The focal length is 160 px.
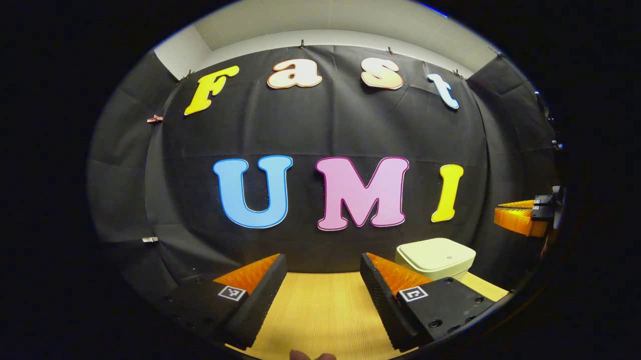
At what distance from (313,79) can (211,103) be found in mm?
500

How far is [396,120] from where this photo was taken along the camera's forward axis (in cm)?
56.8

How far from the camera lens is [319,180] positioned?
22.16 inches

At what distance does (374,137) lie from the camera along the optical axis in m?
0.562

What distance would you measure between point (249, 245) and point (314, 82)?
0.837 meters

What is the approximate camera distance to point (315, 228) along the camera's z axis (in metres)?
0.583

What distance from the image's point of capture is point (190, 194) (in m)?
0.529

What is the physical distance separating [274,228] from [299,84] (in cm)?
68.1

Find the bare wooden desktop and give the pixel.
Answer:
(321, 310)

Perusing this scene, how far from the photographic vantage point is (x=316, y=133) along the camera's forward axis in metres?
0.555

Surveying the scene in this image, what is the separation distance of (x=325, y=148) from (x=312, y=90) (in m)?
0.297

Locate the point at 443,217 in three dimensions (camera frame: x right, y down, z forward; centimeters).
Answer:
(56.7, 17.6, 57.6)

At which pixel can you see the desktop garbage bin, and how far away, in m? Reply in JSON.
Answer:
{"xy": [436, 257], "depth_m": 0.298}

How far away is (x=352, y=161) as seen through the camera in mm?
562

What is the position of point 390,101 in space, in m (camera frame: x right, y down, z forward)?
(0.296, -0.406, 0.564)

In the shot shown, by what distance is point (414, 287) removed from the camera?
0.197 feet
